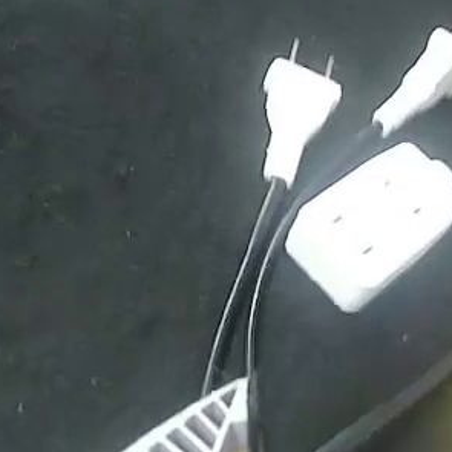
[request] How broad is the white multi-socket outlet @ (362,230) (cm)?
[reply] About 3.1 cm
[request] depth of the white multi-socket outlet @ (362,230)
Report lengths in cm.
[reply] About 18.7 cm
